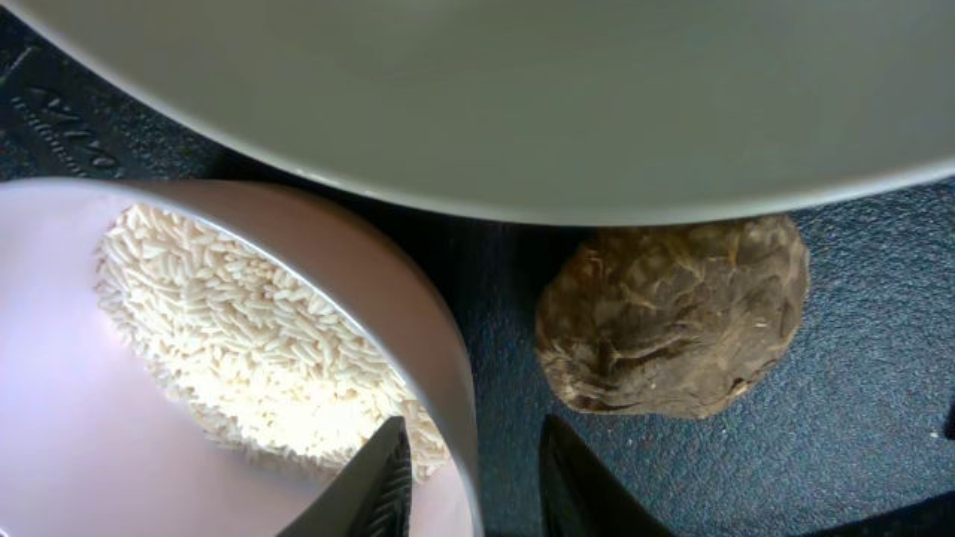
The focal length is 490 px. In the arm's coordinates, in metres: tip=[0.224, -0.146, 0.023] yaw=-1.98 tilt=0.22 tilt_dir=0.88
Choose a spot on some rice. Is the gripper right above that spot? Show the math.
Rice: pixel (255, 343)
Where the gripper would land: (499, 357)
Error right in the image ~ -0.051 m
Error up in the image ~ 0.010 m
Image right, in the arm's axes = (cos(yaw), sin(yaw)) = (cos(-1.98), sin(-1.98)) = (-0.398, -0.917)
Image up, in the arm's axes = (-sin(yaw), cos(yaw)) = (0.917, -0.398)
Move = error right * image right + error up * image up = -0.051 * (-0.398, -0.917) + 0.010 * (0.917, -0.398) = (0.029, 0.043) m
Target = tip + move = (0.224, -0.146) + (0.029, 0.043) = (0.253, -0.103) m
Length of the move = sqrt(0.029**2 + 0.043**2) = 0.052 m
Lined up (within 0.02 m)? 0.052 >= 0.02, so no
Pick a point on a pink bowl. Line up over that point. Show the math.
Pink bowl: pixel (90, 433)
Where the gripper would land: (499, 357)
Error right in the image ~ -0.099 m
Error up in the image ~ -0.018 m
Image right, in the arm's axes = (cos(yaw), sin(yaw)) = (cos(-1.98), sin(-1.98)) = (-0.398, -0.917)
Image up, in the arm's axes = (-sin(yaw), cos(yaw)) = (0.917, -0.398)
Move = error right * image right + error up * image up = -0.099 * (-0.398, -0.917) + (-0.018) * (0.917, -0.398) = (0.023, 0.098) m
Target = tip + move = (0.224, -0.146) + (0.023, 0.098) = (0.247, -0.048) m
Length of the move = sqrt(0.023**2 + 0.098**2) = 0.101 m
Lined up already (within 0.02 m)? 0.101 >= 0.02, so no
